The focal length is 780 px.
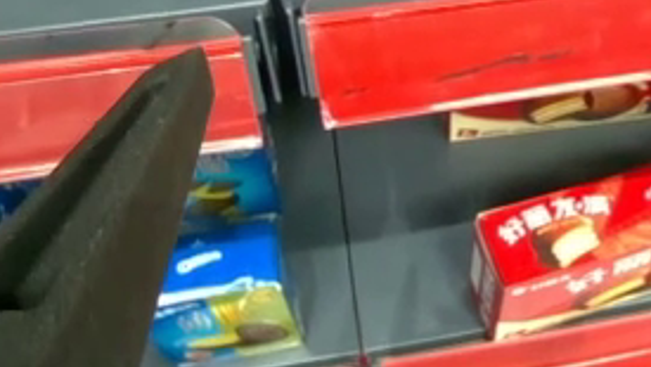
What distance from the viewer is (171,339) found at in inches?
20.29

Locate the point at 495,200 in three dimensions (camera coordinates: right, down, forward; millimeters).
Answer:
(132, 13, 591)

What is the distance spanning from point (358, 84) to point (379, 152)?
39.5 centimetres

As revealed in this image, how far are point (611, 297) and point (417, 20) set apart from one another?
1.229 ft

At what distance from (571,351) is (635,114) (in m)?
0.20

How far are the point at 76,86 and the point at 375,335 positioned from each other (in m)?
0.37

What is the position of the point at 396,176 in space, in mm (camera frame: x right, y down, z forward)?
(57, -6, 612)

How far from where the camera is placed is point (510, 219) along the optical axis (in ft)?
1.57

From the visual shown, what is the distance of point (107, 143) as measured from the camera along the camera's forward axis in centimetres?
10.1

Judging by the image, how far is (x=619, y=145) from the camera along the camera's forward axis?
59.8 cm

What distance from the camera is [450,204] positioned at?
0.59 metres

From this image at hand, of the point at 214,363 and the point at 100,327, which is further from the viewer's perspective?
the point at 214,363

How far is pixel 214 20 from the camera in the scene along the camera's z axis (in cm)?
21.8

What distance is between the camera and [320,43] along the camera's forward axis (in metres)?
0.22

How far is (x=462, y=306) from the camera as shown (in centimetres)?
56.1

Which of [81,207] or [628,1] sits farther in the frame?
[628,1]

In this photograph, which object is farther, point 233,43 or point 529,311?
point 529,311

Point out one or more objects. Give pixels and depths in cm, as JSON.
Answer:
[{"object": "red box", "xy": [637, 233], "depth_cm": 46.3}]
